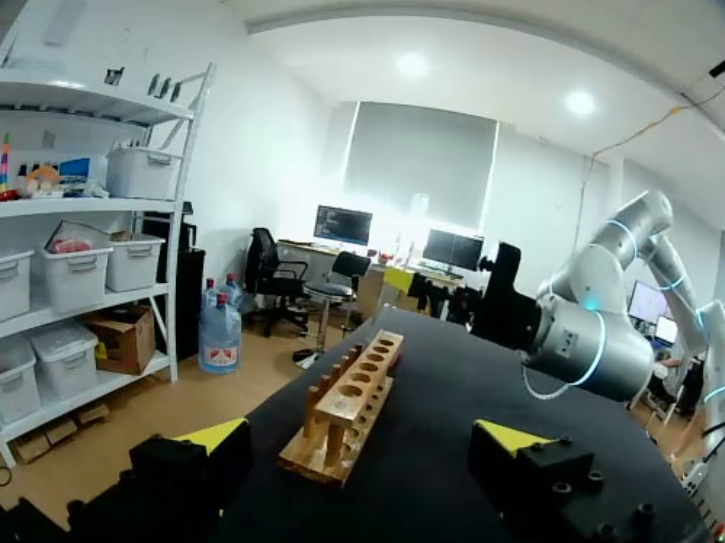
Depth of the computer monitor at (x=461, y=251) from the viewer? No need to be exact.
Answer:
~2728 mm
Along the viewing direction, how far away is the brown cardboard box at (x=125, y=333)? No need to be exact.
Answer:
~1112 mm
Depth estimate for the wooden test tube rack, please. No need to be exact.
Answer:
~247 mm
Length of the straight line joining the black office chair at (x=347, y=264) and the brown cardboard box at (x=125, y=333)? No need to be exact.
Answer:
~1452 mm
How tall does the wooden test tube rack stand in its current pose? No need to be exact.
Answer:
~84 mm
